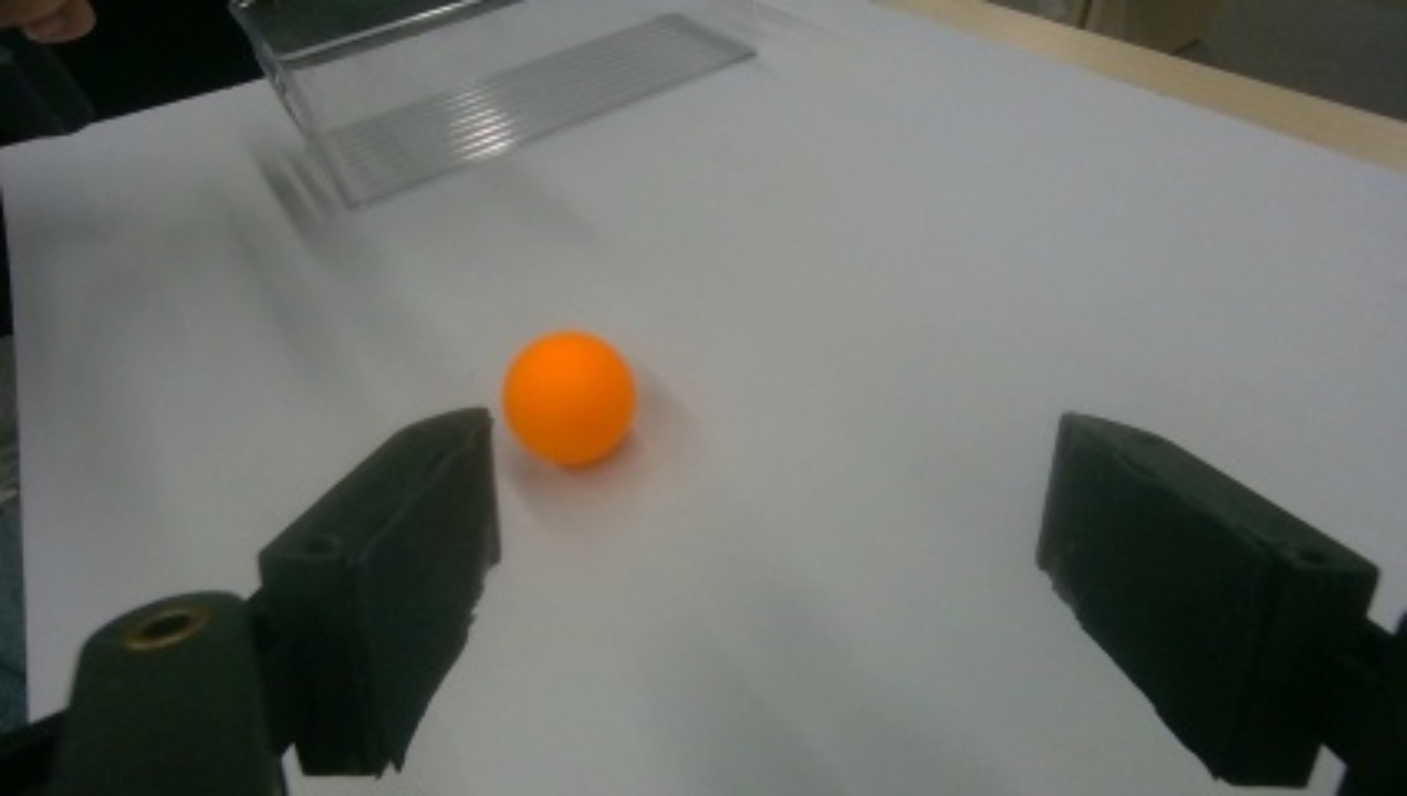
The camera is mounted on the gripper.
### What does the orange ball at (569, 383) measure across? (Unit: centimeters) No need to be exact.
4

